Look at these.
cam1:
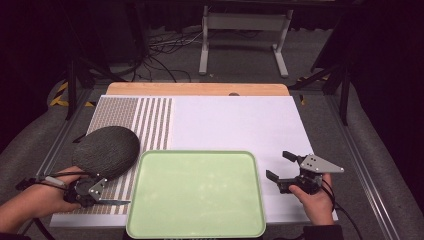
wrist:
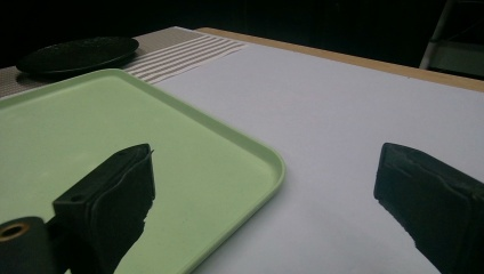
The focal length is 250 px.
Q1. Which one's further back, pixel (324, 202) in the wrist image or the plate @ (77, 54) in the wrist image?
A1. The plate @ (77, 54) in the wrist image

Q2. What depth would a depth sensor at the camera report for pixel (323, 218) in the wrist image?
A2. 183 millimetres

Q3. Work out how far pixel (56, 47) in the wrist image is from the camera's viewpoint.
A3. 505 millimetres

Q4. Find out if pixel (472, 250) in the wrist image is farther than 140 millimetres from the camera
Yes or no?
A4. No

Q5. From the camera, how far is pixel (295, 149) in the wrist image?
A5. 246 millimetres

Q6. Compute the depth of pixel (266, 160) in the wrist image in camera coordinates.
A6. 225 millimetres

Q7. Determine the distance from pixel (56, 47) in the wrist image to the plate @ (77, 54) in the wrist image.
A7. 55 millimetres

